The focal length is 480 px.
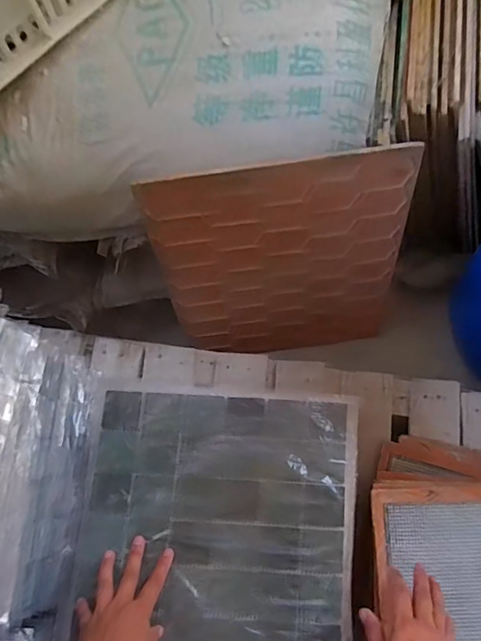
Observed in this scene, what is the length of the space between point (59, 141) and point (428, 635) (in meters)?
0.686

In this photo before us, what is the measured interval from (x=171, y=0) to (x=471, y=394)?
2.201 feet

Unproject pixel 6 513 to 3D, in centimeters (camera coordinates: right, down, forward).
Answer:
(-26.0, 21.7, 53.2)

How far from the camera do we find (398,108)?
2.274 feet

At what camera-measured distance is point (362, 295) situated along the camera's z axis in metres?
0.818

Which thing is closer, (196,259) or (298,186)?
(298,186)

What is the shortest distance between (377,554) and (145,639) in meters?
0.293

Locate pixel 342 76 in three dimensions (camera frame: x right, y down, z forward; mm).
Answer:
(122, -278, 610)

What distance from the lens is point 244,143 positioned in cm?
60.9

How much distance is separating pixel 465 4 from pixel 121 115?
21.27 inches

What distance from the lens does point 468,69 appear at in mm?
716

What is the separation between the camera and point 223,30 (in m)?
0.614

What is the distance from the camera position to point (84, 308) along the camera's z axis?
88.9cm

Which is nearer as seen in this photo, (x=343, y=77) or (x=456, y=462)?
(x=343, y=77)

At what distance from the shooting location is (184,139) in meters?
0.620

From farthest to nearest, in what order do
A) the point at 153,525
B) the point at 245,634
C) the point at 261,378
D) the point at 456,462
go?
the point at 261,378
the point at 456,462
the point at 153,525
the point at 245,634

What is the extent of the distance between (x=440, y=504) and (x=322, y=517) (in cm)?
16.0

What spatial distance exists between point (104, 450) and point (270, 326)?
14.51 inches

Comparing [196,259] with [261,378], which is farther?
[261,378]

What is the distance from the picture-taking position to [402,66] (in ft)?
2.347

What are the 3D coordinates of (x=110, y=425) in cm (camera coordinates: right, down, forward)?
(-17.2, 14.3, 64.4)

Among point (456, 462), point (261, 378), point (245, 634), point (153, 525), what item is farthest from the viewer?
point (261, 378)

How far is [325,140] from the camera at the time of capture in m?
0.617
